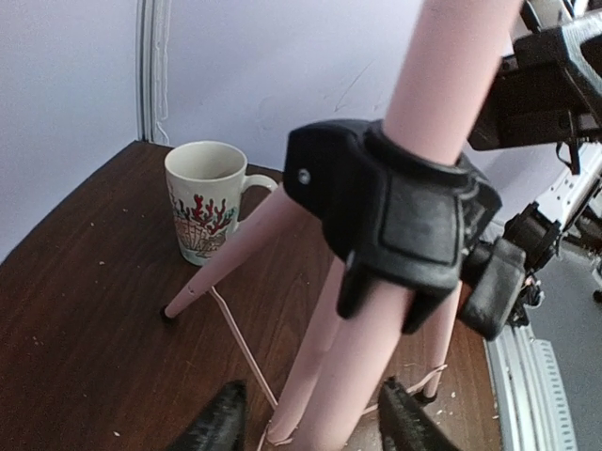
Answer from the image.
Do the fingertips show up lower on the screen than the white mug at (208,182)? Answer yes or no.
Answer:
yes
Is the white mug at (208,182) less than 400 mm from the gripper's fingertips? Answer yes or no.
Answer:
yes
